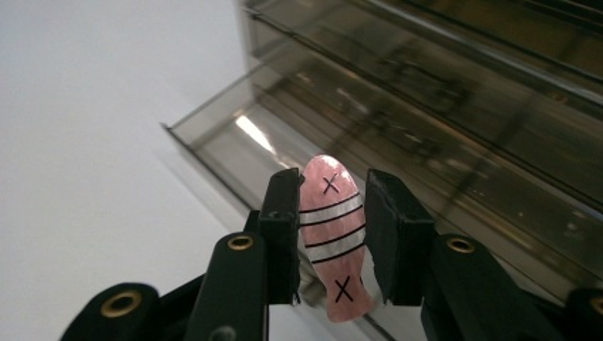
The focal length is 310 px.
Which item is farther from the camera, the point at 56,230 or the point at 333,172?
the point at 56,230

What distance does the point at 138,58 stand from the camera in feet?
0.841

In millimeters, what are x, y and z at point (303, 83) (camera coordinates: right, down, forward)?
(2, -55, 195)

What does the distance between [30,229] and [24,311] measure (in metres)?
0.047

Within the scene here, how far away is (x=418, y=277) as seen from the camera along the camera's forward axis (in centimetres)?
7.0

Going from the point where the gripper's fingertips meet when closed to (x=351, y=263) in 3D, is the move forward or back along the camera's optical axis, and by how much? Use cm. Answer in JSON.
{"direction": "back", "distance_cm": 3.0}

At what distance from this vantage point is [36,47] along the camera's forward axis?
0.266m

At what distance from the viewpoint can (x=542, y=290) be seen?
0.150m

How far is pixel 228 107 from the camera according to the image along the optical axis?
0.226 m

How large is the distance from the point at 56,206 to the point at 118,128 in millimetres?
64

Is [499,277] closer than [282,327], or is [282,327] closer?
[499,277]

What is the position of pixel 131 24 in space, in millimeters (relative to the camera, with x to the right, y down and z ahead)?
(-155, -133, 281)

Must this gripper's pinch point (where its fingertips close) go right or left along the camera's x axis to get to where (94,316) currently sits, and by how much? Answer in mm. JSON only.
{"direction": "left", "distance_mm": 42}

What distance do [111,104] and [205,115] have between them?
74 millimetres

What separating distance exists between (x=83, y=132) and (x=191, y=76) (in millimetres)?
87

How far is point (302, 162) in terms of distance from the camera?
19.9 cm

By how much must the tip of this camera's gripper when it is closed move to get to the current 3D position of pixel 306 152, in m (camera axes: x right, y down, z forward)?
(-0.005, -0.018, 0.091)

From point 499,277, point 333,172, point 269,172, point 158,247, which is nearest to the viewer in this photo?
point 499,277

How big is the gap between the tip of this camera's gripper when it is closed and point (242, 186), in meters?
0.090

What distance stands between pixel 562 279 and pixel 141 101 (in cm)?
28.1

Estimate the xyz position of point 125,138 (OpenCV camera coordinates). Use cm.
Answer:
(-12.1, -2.2, 21.3)

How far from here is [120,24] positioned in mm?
282

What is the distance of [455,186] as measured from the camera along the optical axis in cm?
16.7

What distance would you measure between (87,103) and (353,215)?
0.771 feet

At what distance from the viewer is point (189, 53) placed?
0.259m

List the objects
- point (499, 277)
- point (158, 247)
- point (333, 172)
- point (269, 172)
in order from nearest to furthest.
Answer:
point (499, 277) → point (333, 172) → point (158, 247) → point (269, 172)

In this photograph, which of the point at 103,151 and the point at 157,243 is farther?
the point at 103,151
